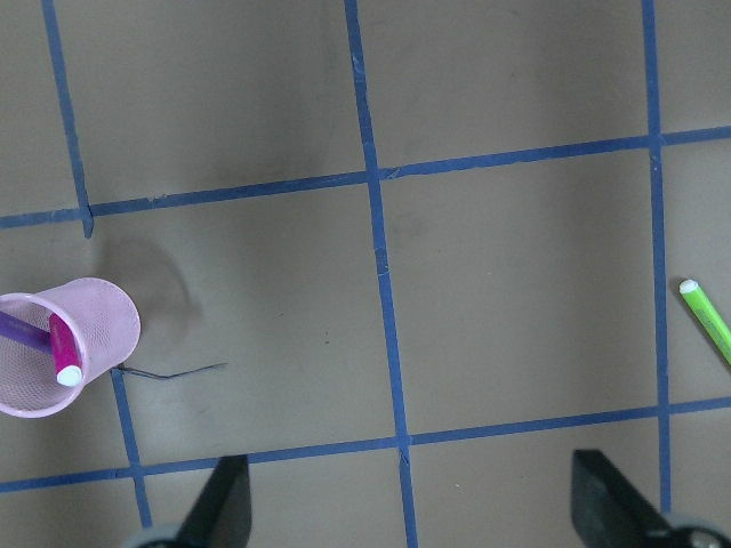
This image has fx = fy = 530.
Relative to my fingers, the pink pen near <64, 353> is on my left.
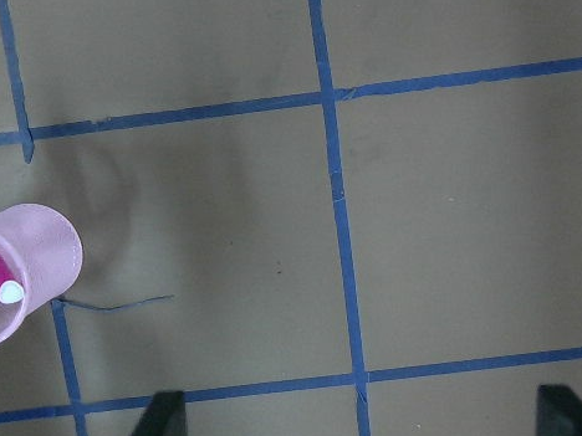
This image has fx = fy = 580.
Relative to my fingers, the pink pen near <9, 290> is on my left.
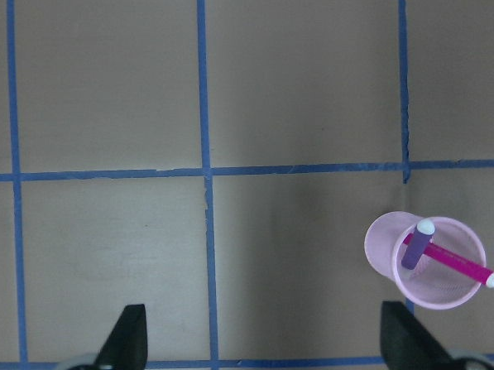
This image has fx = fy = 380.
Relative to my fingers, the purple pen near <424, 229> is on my right.
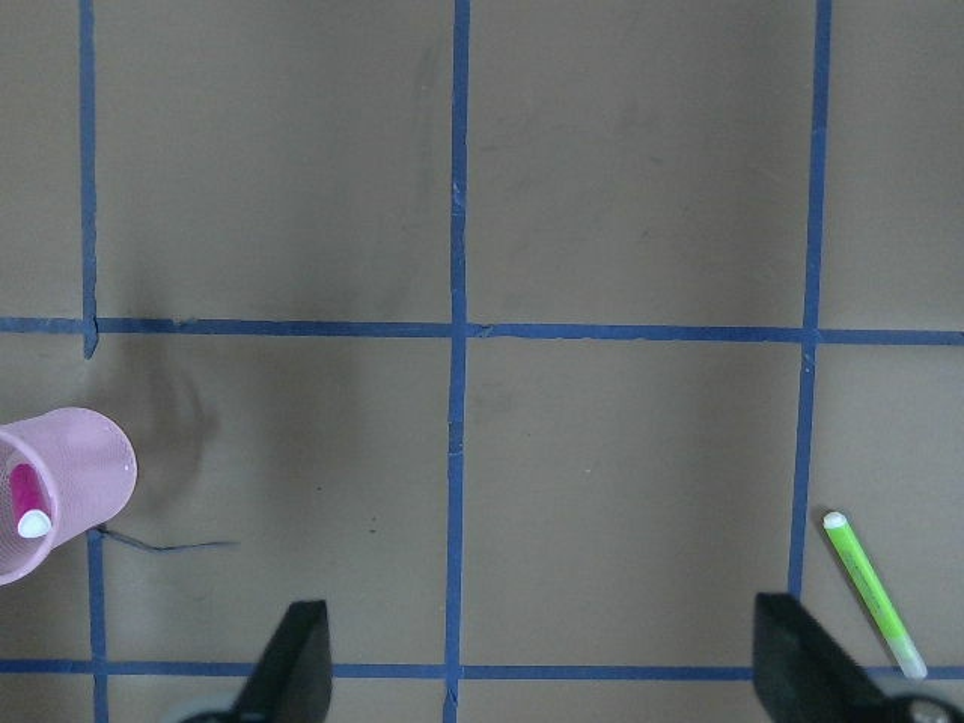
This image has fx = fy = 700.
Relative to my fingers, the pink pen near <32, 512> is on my left.
